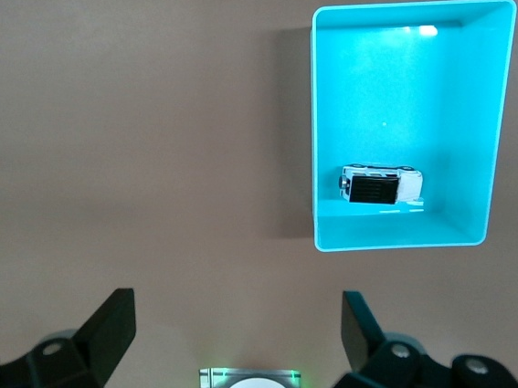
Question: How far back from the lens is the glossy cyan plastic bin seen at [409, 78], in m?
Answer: 0.533m

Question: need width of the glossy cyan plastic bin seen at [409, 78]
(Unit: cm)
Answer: 24.8cm

